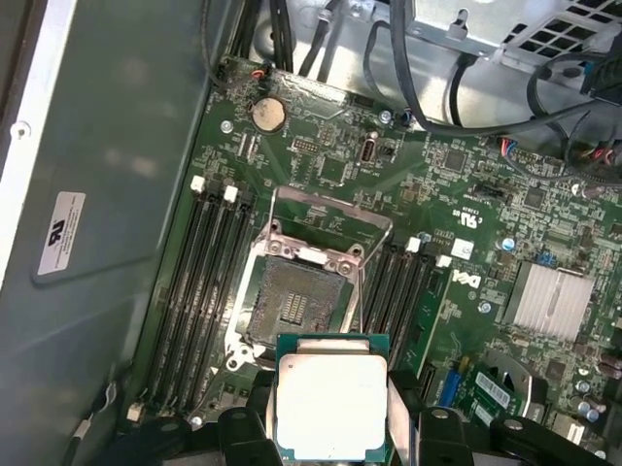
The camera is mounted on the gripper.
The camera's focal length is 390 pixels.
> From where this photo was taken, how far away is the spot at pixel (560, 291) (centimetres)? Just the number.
24.9
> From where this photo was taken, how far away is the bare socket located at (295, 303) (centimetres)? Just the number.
25.0
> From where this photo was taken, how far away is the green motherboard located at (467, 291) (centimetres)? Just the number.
25.7
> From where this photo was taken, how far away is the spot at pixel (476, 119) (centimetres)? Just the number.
26.4
